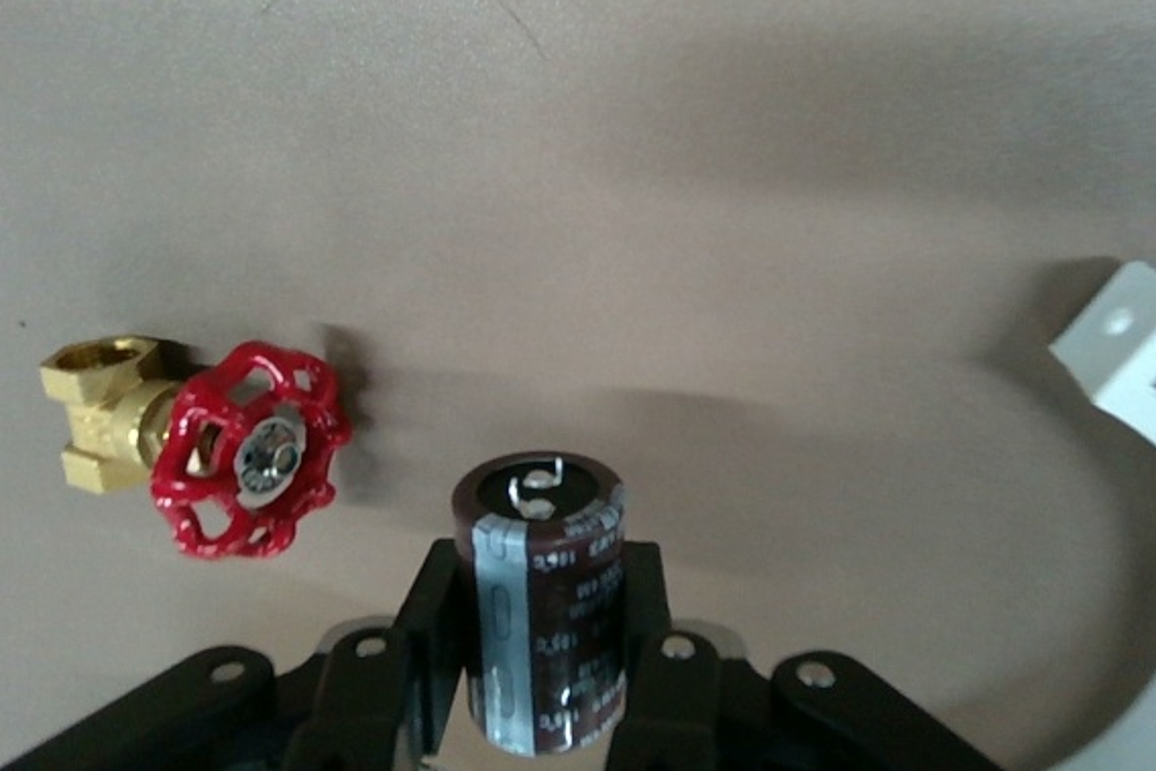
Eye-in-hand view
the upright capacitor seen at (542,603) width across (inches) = 1
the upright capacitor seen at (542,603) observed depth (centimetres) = 13
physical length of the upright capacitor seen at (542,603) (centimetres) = 5
